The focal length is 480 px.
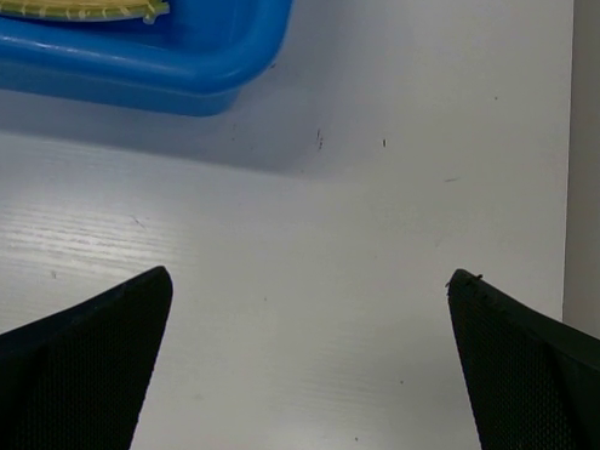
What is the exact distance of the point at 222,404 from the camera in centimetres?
36.5

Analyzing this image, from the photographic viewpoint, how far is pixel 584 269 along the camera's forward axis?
0.409m

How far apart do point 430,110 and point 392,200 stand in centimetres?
8.9

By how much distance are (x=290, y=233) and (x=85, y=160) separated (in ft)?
0.554

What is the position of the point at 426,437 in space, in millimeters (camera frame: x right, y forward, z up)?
(101, 376, -170)

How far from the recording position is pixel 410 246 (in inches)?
15.51

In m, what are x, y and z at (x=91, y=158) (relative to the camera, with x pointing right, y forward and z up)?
(-0.162, 0.378, 0.052)

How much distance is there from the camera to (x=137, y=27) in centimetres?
39.0

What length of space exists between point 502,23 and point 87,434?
0.463 metres

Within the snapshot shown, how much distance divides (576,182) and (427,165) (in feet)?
0.477

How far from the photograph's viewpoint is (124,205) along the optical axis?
376 mm

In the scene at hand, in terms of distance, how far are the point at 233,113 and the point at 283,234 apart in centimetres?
10.8

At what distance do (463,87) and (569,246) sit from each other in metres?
0.171

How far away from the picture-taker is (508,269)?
400 mm

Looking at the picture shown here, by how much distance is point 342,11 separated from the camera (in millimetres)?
413

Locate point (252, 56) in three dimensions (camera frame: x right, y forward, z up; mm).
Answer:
(-25, 254, 90)

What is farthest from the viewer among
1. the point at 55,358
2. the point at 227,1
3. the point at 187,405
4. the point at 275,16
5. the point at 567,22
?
the point at 567,22

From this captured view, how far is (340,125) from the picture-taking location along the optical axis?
401 mm

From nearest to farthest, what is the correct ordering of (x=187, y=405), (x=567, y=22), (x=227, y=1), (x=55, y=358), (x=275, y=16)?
(x=55, y=358) → (x=275, y=16) → (x=187, y=405) → (x=227, y=1) → (x=567, y=22)

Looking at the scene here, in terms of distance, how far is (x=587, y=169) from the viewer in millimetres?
422

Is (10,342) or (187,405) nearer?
(10,342)

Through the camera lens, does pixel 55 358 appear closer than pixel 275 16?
Yes

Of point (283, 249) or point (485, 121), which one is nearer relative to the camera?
point (283, 249)
